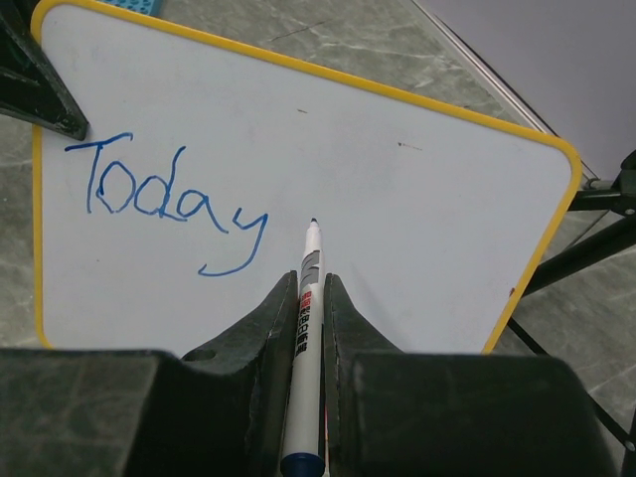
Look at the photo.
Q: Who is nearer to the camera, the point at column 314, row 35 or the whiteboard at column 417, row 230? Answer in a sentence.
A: The whiteboard at column 417, row 230 is in front.
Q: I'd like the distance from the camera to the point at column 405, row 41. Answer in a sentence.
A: The depth is 56.4 centimetres.
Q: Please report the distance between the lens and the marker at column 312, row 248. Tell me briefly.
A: Around 17.4 centimetres.
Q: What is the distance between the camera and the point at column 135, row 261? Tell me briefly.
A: Looks like 29.2 centimetres.
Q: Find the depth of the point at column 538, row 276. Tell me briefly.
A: Somewhere near 33.0 centimetres.
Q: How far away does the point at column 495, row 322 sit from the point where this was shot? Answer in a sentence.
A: The depth is 27.4 centimetres.
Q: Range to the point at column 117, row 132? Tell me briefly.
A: 25.9 centimetres or so.
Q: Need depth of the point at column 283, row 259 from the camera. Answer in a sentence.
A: It's about 27.8 centimetres away.
